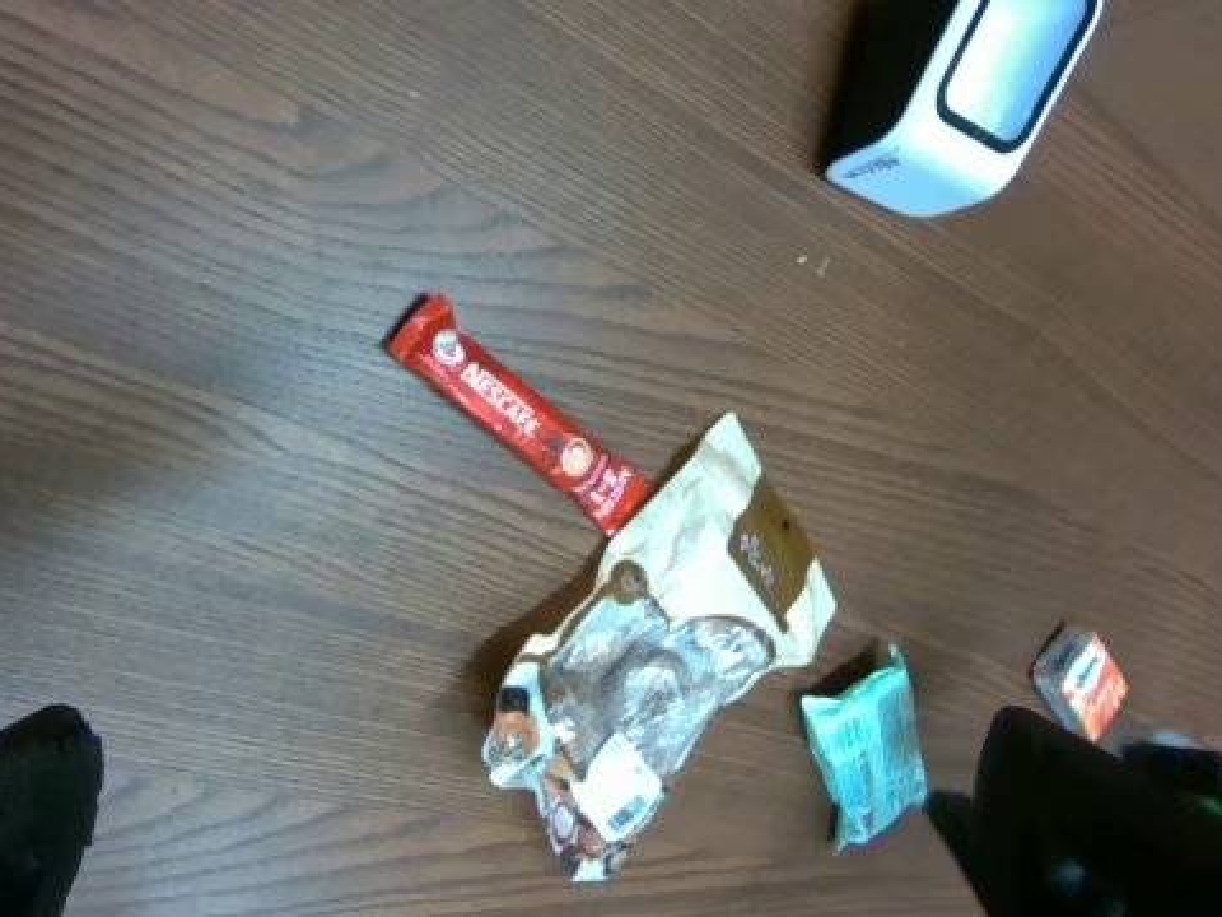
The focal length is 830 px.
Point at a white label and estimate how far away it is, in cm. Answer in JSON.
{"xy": [619, 790], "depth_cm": 41.7}
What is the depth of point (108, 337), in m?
0.317
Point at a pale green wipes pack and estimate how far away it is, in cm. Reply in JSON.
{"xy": [864, 722], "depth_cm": 50.6}
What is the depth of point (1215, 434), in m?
0.679
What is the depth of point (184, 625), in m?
0.343
